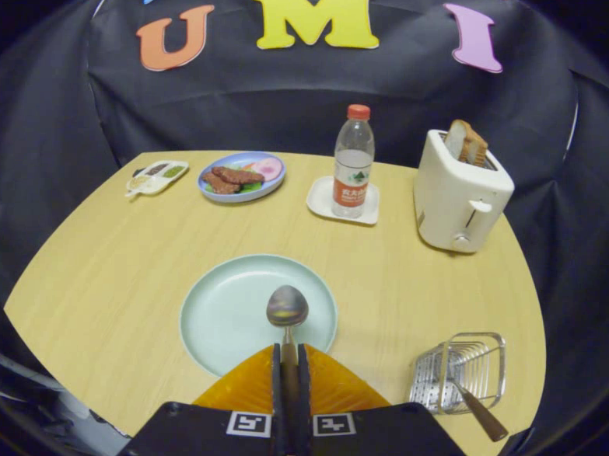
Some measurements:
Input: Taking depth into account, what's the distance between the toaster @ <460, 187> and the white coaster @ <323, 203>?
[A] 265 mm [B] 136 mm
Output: [A] 265 mm
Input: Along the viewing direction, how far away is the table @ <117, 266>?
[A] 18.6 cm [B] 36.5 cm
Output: [B] 36.5 cm
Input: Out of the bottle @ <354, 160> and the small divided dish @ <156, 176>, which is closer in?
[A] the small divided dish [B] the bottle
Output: [B] the bottle
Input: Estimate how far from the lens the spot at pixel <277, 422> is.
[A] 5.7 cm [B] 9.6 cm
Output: [A] 5.7 cm
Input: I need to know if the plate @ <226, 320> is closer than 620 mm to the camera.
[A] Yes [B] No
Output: [A] Yes
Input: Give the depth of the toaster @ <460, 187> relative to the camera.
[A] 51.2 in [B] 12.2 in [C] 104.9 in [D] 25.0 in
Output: [B] 12.2 in
